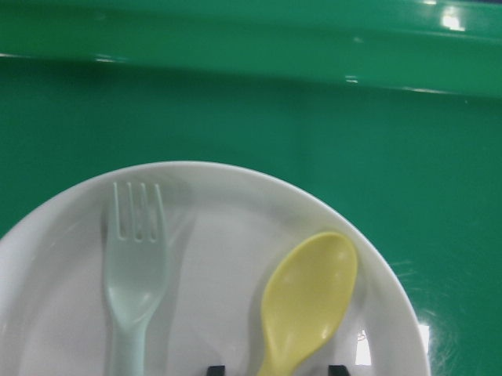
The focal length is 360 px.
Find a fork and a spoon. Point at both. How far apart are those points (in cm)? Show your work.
Fork: pixel (136, 244), depth: about 14.9 cm
Spoon: pixel (307, 294), depth: about 14.6 cm
Gap across the image: about 7.2 cm
Depth gap = 14.9 - 14.6 = 0.3 cm
Straight-line distance = sqrt(gap across the image^2 + depth gap^2) = sqrt(7.2^2 + 0.3^2) = 7.2 cm
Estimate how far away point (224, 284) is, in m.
0.150
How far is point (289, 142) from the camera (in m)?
0.155
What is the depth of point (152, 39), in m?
0.137
